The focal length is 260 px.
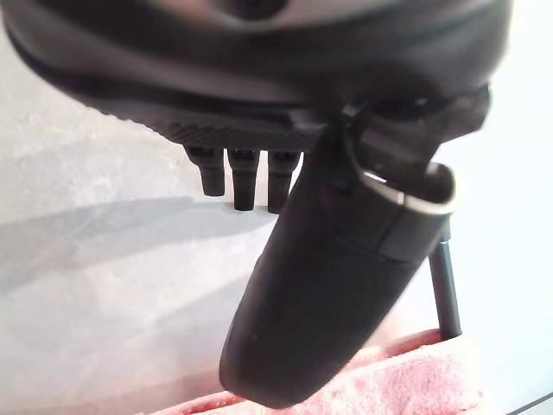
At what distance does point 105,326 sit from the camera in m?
0.19

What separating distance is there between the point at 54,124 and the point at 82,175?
0.04m

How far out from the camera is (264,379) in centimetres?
8.1

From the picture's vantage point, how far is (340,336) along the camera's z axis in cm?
6.7

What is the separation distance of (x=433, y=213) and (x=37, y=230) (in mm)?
237

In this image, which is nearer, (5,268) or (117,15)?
(117,15)

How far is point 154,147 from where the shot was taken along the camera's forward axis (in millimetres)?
194

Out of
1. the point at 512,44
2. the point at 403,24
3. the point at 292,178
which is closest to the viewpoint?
the point at 403,24

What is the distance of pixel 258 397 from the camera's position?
0.09 metres

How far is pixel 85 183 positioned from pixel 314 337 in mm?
196

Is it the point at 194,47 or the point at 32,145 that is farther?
the point at 32,145

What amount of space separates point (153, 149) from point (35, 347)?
16.5 centimetres

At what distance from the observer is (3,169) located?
0.17m

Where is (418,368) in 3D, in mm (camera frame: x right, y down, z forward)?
(99, 107, 182)

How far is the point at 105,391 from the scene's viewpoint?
195 mm

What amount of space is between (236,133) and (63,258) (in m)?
0.19

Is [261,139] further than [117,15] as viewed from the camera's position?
Yes

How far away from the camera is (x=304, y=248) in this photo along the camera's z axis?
0.201 ft

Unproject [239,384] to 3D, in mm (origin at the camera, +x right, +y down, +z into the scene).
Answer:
(-13, 57, 88)

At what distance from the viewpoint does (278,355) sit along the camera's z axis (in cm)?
7.5

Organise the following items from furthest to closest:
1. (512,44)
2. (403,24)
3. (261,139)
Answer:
(512,44), (261,139), (403,24)

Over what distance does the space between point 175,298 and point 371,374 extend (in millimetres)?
152

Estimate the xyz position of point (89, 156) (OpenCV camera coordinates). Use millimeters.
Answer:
(-134, -42, 185)
